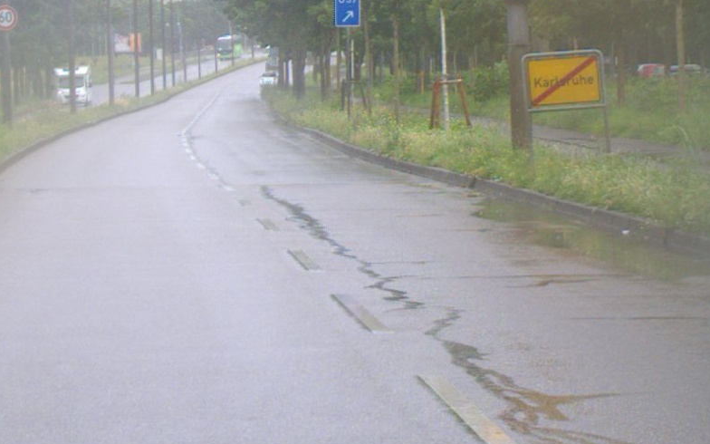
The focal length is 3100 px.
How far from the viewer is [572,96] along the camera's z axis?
128 feet

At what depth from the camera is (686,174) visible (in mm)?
29826

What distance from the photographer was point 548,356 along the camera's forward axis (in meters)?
38.9

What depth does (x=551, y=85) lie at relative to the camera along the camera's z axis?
127 feet

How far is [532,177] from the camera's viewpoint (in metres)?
39.2
